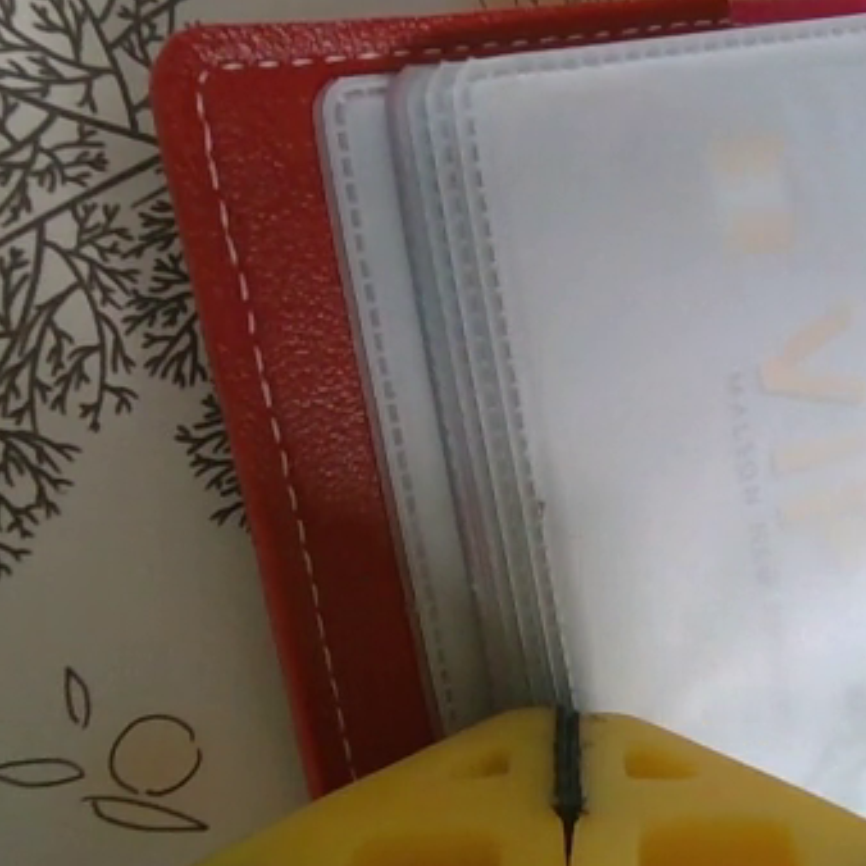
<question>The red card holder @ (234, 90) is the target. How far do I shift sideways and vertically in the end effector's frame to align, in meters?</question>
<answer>Left 0.027 m and up 0.059 m.</answer>
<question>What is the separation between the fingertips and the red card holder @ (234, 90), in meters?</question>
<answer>0.067 m.</answer>
